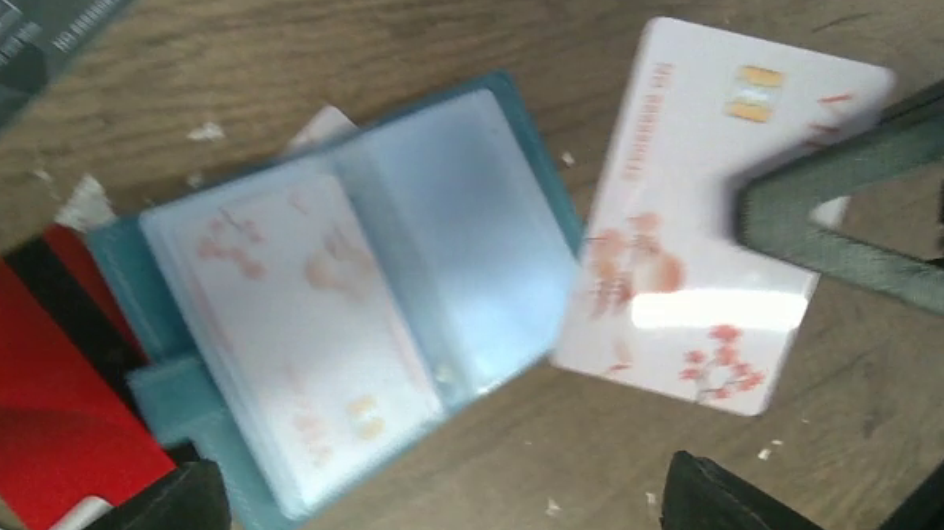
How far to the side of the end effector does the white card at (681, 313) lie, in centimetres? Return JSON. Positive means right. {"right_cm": 5.7}
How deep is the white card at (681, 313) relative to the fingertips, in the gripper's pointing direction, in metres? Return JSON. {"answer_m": 0.059}
